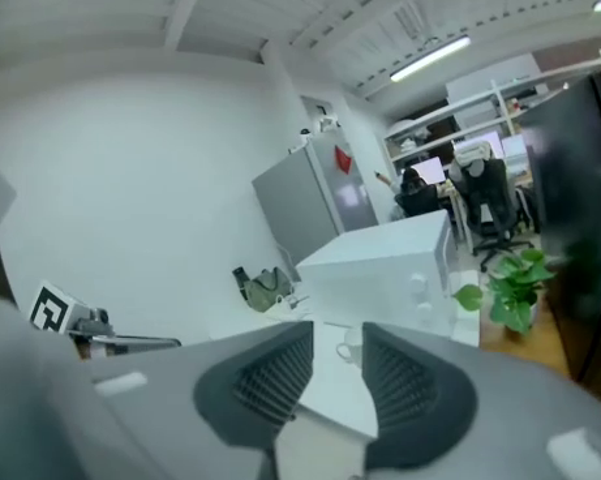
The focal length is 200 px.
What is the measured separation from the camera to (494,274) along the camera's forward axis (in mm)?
322

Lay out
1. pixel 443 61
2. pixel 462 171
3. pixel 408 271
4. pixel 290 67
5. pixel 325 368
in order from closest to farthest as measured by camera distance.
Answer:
pixel 408 271, pixel 325 368, pixel 462 171, pixel 290 67, pixel 443 61

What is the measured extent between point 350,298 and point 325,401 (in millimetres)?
278

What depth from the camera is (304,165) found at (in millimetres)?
993

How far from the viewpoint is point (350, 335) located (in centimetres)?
45.8

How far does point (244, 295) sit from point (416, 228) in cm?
103.6

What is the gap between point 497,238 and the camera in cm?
127.3

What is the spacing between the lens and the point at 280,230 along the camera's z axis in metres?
1.292

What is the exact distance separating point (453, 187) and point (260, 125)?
2362 millimetres

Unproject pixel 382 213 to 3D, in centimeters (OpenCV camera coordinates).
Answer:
(107.9, -35.4, 242.4)

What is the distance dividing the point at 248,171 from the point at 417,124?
2874 mm

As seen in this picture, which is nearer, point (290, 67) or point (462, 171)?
point (462, 171)

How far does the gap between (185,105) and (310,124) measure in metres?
0.990

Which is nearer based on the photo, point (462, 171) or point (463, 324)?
point (463, 324)

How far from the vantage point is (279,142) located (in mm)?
1570

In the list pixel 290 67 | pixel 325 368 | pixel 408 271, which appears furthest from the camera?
pixel 290 67

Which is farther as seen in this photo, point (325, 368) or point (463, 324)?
point (325, 368)

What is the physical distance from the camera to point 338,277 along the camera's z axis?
1.787 ft

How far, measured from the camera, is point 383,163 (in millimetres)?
2840

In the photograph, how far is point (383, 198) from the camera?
8.352 feet

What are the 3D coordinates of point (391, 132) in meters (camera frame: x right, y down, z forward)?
(1.496, -1.840, 2.820)

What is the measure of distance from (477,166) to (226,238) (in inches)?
72.58

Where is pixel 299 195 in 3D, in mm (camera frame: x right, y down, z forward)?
(-11, -252, 1089)
